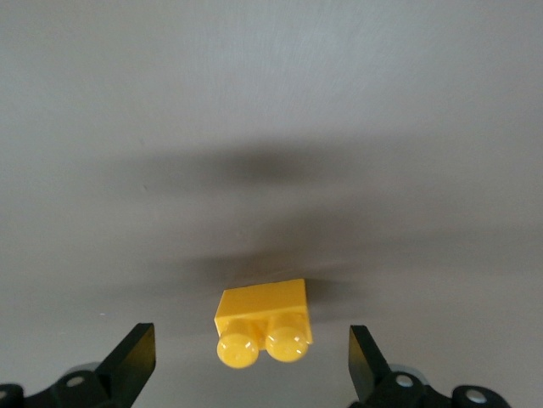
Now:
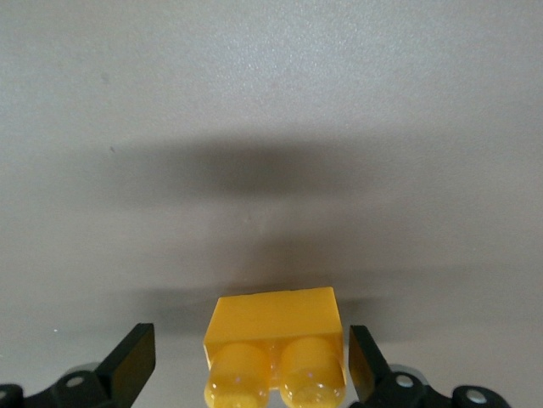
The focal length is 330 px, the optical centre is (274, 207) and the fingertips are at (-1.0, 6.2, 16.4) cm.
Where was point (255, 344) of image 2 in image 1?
[250, 319]
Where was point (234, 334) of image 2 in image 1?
[236, 313]
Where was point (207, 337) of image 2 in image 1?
[217, 316]
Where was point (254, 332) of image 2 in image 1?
[249, 311]
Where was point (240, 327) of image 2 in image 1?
[240, 309]
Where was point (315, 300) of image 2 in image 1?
[291, 289]
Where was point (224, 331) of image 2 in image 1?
[228, 311]
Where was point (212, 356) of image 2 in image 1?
[221, 328]
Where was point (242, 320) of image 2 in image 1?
[241, 304]
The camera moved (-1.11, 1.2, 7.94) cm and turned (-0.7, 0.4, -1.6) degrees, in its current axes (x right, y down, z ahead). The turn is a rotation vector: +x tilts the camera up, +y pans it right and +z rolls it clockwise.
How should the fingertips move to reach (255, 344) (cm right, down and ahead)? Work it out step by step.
In image 1: (250, 319)
Lens distortion: small
With the camera's turn undone = (250, 319) rotated by (0.7, -0.4, 1.6) degrees = (245, 314)
Shift in y = 314 − 344 = -30 px
Pixels from centre = 314 − 207 = 107 px
Depth = (focal length × move down − pixels from centre × move ahead) ÷ shift = (330 × 1.2 − 107 × 7.94) ÷ (-30) = (396 − 849.58) ÷ (-30) = -453.58 ÷ (-30) = 15.1 cm
Right of the camera = (x − centre x) × depth ÷ focal length = (255 − 274) × 15.1 ÷ 330 = -0.9 cm
Down from the camera = (y − centre y) × depth ÷ focal length = (344 − 207) × 15.1 ÷ 330 = 6.3 cm
Offset = (right, down, depth) − fingertips = (-0.9, 6.3, 15.1) − (-1.0, 6.2, 16.4) = (0.1, 0.1, -1.3) cm
Between the fingers? yes
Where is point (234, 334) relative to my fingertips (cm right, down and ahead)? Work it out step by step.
In image 1: (236, 313)
Lens distortion: small
With the camera's turn undone = (236, 313) rotated by (0.7, -0.4, 1.6) degrees = (231, 308)
Shift in y = 308 − 334 = -26 px
Pixels from centre = 308 − 207 = 101 px
Depth = (focal length × move down − pixels from centre × move ahead) ÷ shift = (330 × 1.2 − 101 × 7.94) ÷ (-26) = (396 − 801.94) ÷ (-26) = -405.94 ÷ (-26) = 15.6 cm
Right of the camera = (x − centre x) × depth ÷ focal length = (234 − 274) × 15.6 ÷ 330 = -1.9 cm
Down from the camera = (y − centre y) × depth ÷ focal length = (334 − 207) × 15.6 ÷ 330 = 6.0 cm
Offset = (right, down, depth) − fingertips = (-1.9, 6.0, 15.6) − (-1.0, 6.2, 16.4) = (-0.9, -0.2, -0.8) cm
Between the fingers? yes
